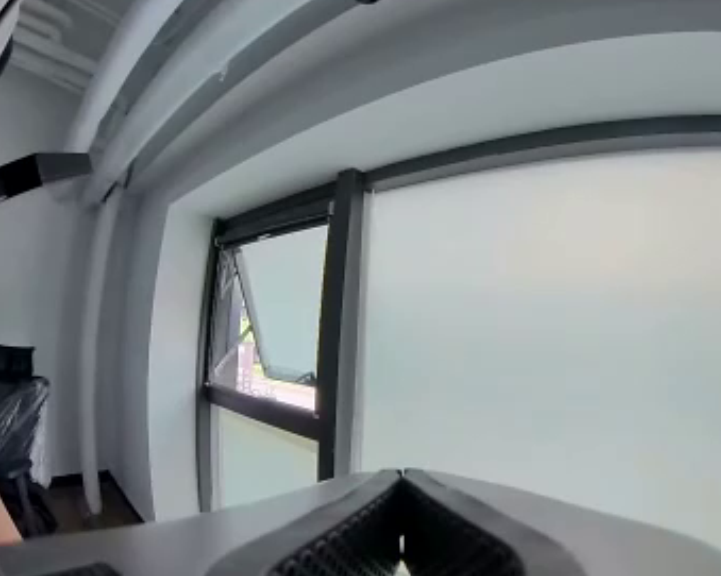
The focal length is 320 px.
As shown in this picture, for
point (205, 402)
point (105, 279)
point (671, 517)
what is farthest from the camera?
point (105, 279)

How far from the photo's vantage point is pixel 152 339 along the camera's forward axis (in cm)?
135.9

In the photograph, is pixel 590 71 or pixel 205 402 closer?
pixel 590 71

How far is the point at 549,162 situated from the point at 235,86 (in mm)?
1026

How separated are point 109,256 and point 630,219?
2.420 m

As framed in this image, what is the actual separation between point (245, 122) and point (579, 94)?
1054 mm

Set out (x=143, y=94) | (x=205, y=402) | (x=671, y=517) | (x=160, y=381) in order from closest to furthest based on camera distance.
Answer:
(x=671, y=517) → (x=143, y=94) → (x=160, y=381) → (x=205, y=402)

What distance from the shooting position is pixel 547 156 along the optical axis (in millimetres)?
754

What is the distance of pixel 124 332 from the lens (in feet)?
5.526

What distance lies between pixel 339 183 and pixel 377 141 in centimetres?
25.5

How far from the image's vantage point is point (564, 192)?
29.08 inches

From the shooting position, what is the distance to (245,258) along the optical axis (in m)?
1.688

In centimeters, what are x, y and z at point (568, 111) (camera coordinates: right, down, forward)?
(48.5, -43.4, 62.7)

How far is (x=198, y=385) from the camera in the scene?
150.7 cm

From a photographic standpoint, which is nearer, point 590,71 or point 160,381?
point 590,71

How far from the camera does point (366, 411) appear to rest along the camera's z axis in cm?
101.5

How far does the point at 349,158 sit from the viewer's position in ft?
3.280

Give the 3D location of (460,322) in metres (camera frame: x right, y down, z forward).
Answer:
(0.279, 0.095, 0.868)

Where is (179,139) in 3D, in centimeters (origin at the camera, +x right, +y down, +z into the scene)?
(-80.3, -65.6, 129.1)

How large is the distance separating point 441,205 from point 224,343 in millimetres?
1271

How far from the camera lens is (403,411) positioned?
3.068ft

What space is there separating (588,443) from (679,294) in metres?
0.422

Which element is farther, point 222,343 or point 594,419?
point 222,343
